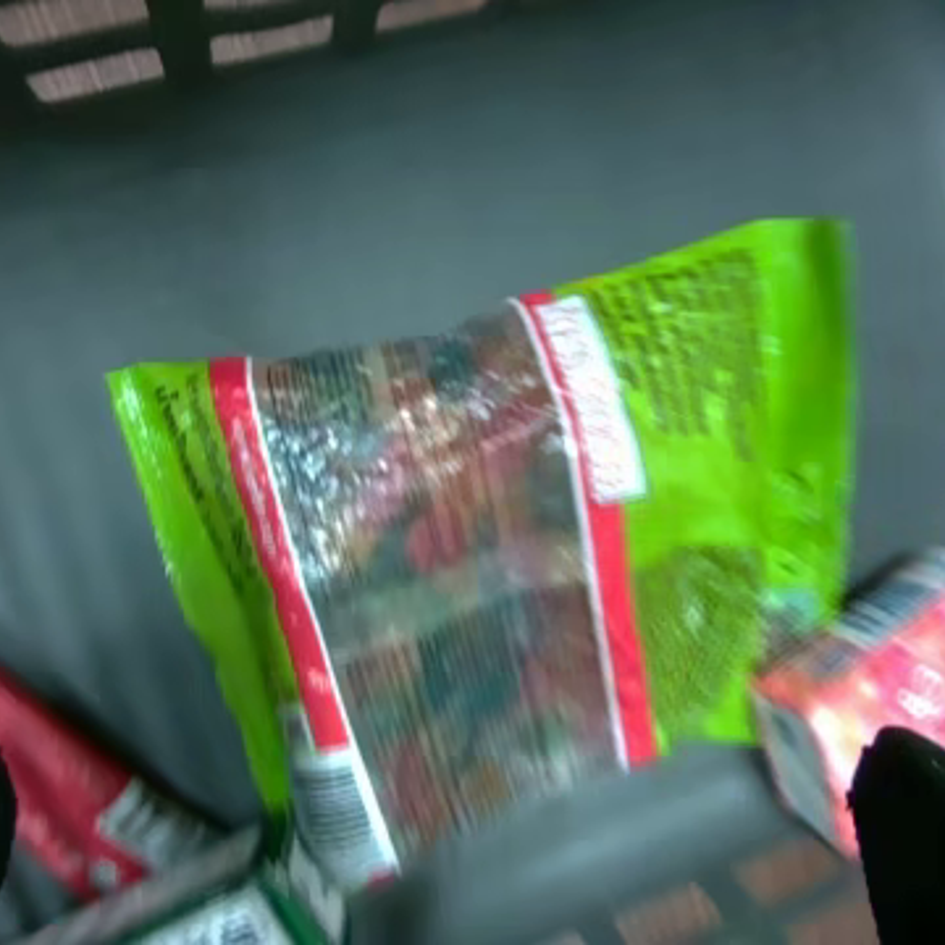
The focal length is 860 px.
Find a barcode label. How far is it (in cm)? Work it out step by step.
Location: (339, 822)
Opposite edges: (301, 828), (372, 802)
Size in the image = √((372 − 301)² + (828 − 802)²) = 76 px
True size ≈ 1.9 cm
Depth = focal length × true size ÷ size in the image = 860 × 1.9 ÷ 76 = 21.5 cm
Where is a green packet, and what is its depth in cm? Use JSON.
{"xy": [497, 515], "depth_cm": 19.5}
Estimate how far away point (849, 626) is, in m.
0.22
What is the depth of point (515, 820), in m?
0.23
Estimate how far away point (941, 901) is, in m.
0.08
